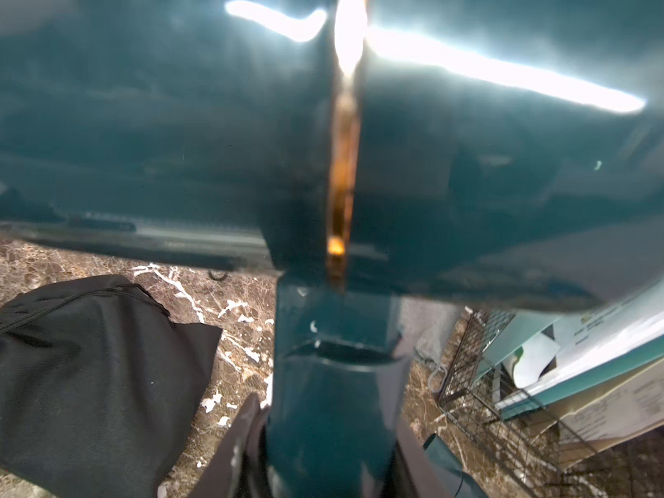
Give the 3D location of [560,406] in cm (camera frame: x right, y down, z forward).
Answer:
(28.8, 18.6, 37.2)

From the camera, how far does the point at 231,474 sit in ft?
0.202

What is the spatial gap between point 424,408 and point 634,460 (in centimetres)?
37.2

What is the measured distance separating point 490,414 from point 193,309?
0.460 m

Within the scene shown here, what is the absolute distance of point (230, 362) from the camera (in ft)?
1.134

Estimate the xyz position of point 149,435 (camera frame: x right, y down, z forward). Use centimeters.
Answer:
(-15.4, 14.6, 22.3)

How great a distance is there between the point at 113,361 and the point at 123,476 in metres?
0.083

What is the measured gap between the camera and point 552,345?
0.367 metres

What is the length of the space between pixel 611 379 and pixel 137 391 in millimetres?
487

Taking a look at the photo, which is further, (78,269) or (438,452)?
(78,269)

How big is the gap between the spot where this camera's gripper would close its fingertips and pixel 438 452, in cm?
30.8

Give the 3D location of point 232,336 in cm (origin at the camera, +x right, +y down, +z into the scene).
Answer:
(-13.5, 10.9, 36.7)

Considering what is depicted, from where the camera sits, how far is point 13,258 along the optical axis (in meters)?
0.323

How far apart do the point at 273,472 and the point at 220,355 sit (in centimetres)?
31.5

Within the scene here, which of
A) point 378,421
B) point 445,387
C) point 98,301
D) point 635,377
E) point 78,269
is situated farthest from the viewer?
point 445,387

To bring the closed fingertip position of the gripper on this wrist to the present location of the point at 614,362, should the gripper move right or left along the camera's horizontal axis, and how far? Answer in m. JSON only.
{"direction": "right", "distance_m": 0.304}

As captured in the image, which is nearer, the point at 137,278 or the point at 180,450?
the point at 180,450

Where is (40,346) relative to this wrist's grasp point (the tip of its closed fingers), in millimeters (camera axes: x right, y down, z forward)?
(-245, 27, 127)

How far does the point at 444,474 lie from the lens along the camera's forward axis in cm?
30.5

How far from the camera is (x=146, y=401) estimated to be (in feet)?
0.775

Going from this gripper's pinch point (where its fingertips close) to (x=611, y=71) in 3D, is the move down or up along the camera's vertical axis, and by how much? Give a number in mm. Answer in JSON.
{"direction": "up", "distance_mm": 75}

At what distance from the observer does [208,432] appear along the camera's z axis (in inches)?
11.62

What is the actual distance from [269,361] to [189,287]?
0.493 ft

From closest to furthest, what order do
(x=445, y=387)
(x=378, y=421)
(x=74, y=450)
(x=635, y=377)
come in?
(x=378, y=421)
(x=74, y=450)
(x=635, y=377)
(x=445, y=387)

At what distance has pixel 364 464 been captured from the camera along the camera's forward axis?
0.213 ft

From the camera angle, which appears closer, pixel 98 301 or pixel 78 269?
pixel 98 301

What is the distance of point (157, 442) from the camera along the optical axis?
0.225 metres
